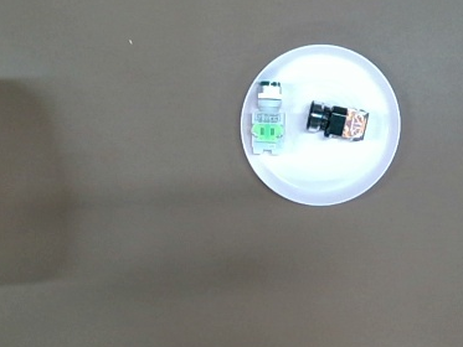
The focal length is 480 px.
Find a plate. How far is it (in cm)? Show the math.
Location: (324, 182)
Opposite edges: (320, 45), (320, 206)
Apparent size = 206 − 45 = 161 px
Real size ≈ 18.8 cm
Distance from the camera = focal length × real size ÷ apparent size = 480 × 18.8 ÷ 161 = 56.0 cm
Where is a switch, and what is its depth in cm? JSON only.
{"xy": [337, 120], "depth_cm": 55.1}
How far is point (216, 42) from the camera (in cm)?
56.3
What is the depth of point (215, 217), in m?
0.598
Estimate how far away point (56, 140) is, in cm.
58.8
